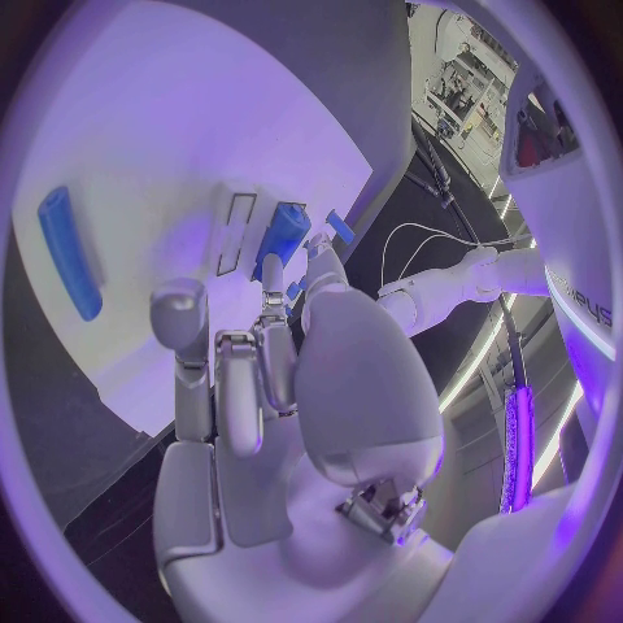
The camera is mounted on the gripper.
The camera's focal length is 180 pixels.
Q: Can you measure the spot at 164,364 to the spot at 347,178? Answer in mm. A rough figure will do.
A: About 279 mm apart.
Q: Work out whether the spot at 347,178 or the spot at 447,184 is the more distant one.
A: The spot at 447,184 is farther.
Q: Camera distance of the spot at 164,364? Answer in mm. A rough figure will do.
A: Depth: 137 mm.
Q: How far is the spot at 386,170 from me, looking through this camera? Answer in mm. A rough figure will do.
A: It's roughly 324 mm from the lens.
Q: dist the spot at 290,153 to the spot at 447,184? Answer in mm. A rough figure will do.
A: Approximately 723 mm.
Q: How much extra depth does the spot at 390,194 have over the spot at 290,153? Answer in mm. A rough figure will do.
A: Around 442 mm, I think.
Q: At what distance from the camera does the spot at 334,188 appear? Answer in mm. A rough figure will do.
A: Roughly 199 mm.
